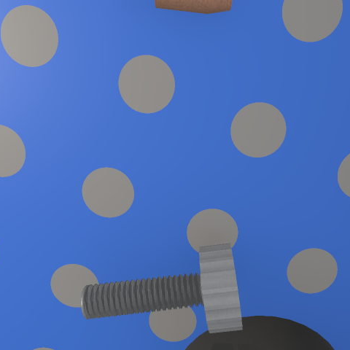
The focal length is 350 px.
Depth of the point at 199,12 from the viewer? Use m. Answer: 0.108 m
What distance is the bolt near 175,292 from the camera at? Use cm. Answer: 11.7 cm
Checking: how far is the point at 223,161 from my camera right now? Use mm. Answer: 125 mm
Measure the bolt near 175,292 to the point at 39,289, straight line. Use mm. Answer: 60 mm
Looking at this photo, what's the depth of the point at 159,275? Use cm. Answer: 13.7 cm
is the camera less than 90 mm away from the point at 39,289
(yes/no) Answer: no
